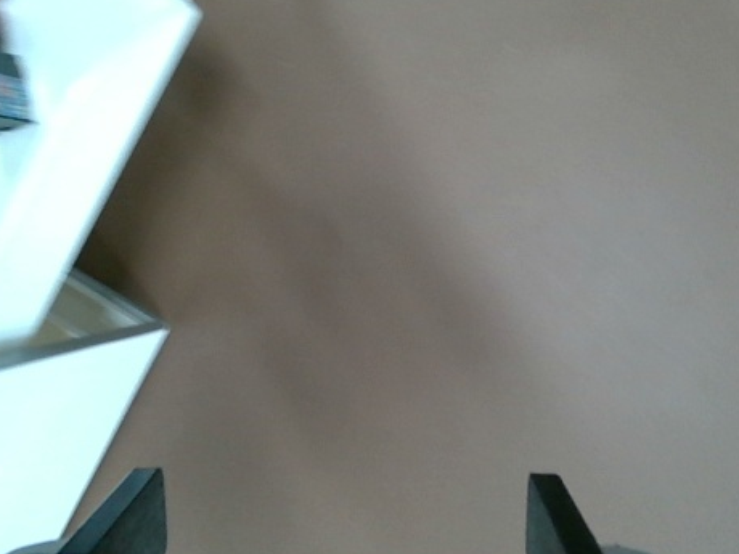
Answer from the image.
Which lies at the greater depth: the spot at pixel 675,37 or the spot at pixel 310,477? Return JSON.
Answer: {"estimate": "spot at pixel 310,477"}
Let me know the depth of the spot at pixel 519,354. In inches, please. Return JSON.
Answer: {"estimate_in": 17.3}
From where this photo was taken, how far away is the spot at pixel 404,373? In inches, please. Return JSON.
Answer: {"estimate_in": 18.1}
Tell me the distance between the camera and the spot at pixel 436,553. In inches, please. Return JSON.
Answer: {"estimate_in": 18.2}
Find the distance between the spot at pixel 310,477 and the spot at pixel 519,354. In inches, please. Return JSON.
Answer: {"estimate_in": 7.3}
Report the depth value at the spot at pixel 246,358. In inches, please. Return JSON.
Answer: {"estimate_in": 19.1}
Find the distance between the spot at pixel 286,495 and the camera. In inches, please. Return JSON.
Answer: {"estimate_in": 19.1}
